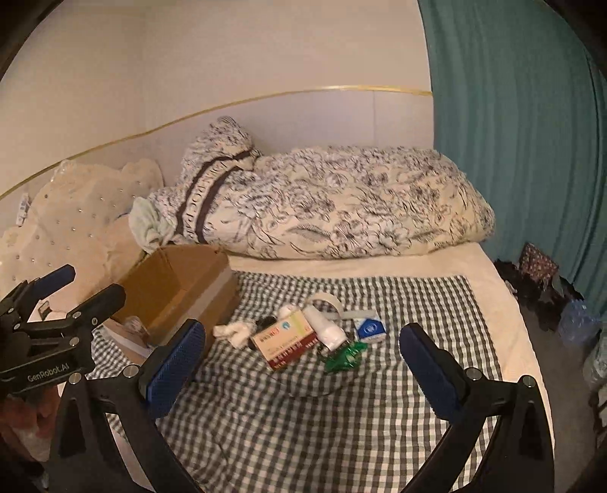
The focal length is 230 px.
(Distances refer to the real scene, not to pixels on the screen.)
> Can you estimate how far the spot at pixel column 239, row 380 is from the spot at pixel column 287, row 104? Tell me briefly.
They're about 1.341 m apart.
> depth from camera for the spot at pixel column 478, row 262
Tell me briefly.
Depth: 0.563 m.
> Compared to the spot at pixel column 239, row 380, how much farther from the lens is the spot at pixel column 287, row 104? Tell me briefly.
Around 0.781 m, I think.
